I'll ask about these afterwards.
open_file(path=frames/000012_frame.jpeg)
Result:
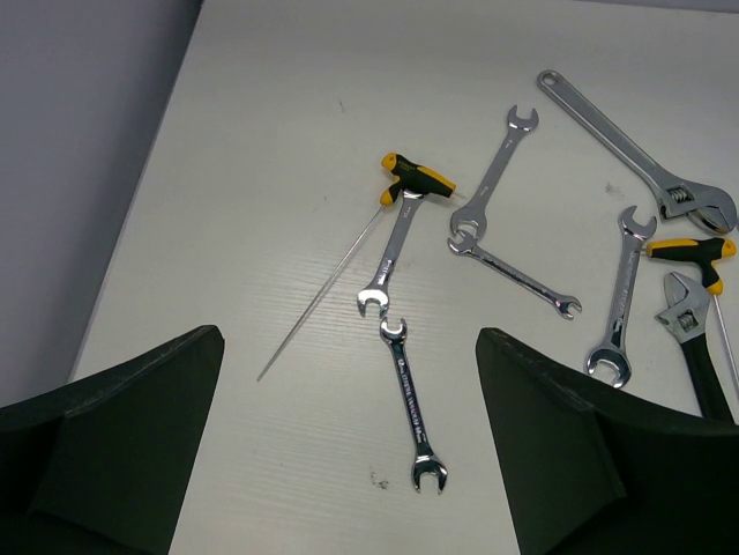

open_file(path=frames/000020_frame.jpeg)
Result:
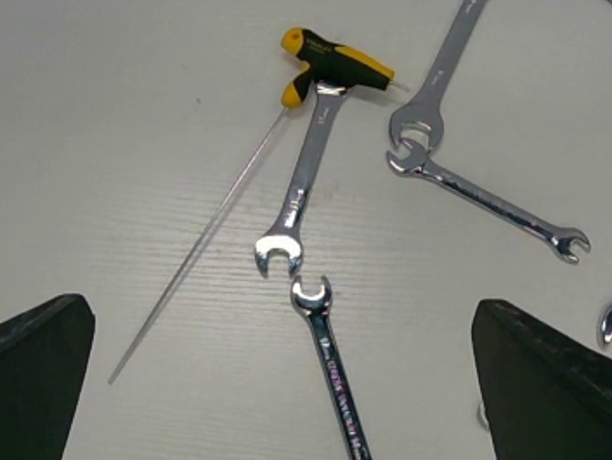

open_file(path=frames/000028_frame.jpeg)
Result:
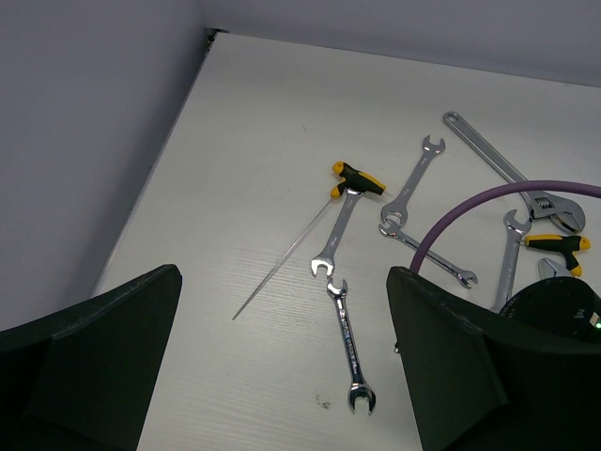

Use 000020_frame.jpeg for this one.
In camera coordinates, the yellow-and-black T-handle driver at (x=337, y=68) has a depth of 43 cm.
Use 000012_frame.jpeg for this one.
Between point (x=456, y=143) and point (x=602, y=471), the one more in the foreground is point (x=602, y=471).
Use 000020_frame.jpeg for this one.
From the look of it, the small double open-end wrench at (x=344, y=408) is 38 cm from the camera.
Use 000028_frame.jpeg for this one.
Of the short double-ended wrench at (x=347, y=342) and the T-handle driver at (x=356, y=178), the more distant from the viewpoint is the T-handle driver.
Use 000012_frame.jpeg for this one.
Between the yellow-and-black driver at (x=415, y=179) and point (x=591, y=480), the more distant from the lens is the yellow-and-black driver at (x=415, y=179).
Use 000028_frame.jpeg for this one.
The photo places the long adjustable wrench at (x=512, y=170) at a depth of 51 cm.
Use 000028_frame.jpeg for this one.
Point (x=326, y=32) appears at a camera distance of 63 cm.
